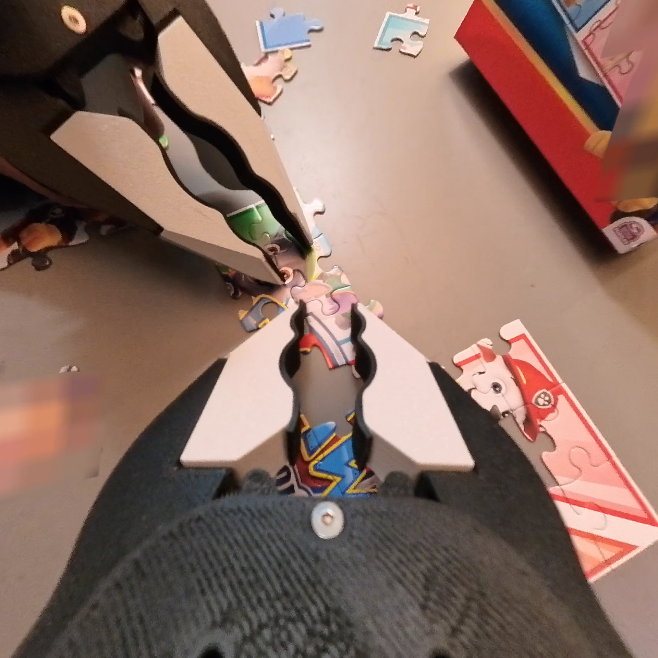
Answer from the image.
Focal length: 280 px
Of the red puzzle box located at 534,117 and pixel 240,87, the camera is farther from the red puzzle box located at 534,117.
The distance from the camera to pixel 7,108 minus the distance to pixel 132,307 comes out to -7.9cm.
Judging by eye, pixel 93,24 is 9.0cm from the camera.
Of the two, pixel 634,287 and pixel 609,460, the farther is pixel 634,287.
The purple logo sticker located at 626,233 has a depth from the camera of 14.4cm.
